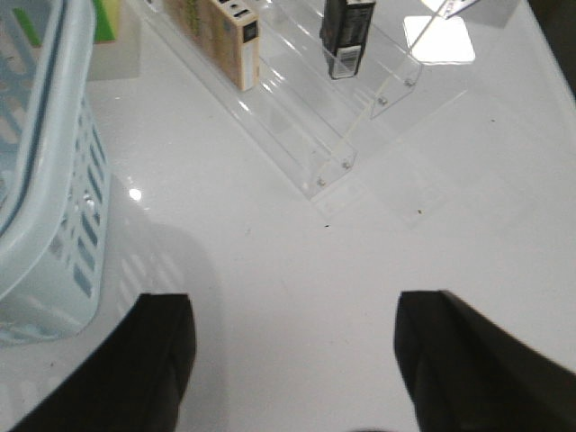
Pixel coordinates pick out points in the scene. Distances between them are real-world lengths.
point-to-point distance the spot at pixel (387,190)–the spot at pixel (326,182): 5.9 cm
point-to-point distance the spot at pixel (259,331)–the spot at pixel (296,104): 23.7 cm
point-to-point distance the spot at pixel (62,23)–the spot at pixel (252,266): 22.4 cm
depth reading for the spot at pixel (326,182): 42.1 cm
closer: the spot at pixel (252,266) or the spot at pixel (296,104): The spot at pixel (252,266)
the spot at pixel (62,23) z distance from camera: 24.9 cm
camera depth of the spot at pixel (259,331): 35.6 cm
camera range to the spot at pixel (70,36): 24.3 cm
